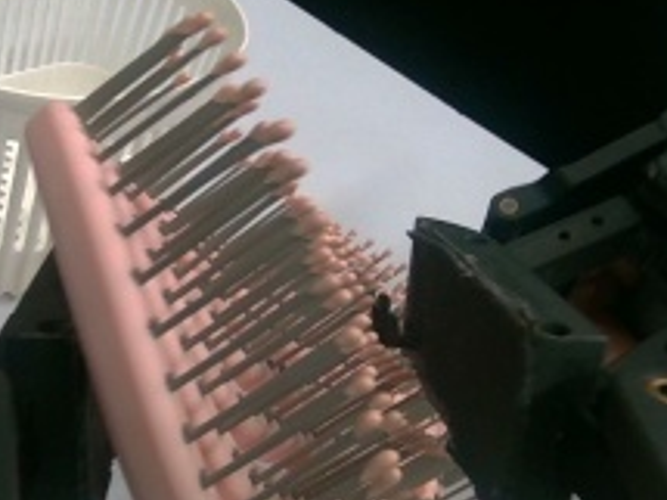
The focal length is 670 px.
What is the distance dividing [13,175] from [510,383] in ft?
0.568

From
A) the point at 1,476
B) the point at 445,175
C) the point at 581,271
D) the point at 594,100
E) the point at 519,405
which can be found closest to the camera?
the point at 1,476

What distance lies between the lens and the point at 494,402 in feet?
0.275

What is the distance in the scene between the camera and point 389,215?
41.4 cm

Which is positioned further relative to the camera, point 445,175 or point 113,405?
point 445,175

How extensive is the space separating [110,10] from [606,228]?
238 mm

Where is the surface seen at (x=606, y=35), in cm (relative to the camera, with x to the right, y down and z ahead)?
(45.6, -36.8, 123.7)

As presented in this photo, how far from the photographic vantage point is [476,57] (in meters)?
1.338

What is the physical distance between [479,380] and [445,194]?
381 millimetres

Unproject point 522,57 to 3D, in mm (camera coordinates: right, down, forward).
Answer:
(339, -355, 1305)

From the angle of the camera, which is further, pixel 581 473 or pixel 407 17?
pixel 407 17

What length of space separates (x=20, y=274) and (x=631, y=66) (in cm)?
122.2

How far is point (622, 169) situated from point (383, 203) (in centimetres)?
22.2

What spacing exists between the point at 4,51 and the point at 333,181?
20.4 cm

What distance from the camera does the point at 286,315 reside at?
0.078m

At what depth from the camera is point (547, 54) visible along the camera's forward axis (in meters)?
1.286

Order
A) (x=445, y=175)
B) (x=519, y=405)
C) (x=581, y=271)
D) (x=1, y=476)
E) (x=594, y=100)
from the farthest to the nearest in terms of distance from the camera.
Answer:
(x=594, y=100), (x=445, y=175), (x=581, y=271), (x=519, y=405), (x=1, y=476)

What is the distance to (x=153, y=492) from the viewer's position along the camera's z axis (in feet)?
0.225

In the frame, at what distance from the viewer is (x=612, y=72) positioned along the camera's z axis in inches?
49.47

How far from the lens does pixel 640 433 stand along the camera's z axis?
0.224ft

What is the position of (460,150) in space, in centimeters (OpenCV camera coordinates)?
(9.0, -7.3, 51.6)

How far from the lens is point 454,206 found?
45.4cm

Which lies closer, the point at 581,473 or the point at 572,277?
the point at 581,473
